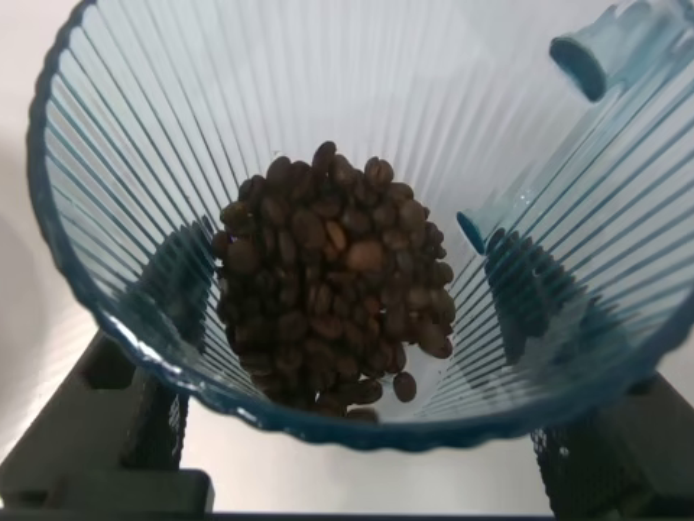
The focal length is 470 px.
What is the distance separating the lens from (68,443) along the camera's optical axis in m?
0.066

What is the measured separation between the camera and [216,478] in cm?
16.9

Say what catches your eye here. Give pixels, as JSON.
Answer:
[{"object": "cup", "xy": [129, 203]}]

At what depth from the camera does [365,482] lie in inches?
6.91

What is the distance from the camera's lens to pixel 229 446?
17.4 centimetres

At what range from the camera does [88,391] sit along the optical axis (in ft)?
0.244

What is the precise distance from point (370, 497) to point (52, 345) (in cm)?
13.7

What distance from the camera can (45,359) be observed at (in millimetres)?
176

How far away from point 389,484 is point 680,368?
0.134m

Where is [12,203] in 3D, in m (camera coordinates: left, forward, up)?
(0.149, 0.198, 0.026)

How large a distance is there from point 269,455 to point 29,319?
0.112 m

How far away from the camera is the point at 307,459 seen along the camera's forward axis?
0.176 metres

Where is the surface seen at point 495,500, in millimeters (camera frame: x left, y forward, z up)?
(-56, 179, -90)

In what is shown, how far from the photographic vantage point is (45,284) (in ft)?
0.612
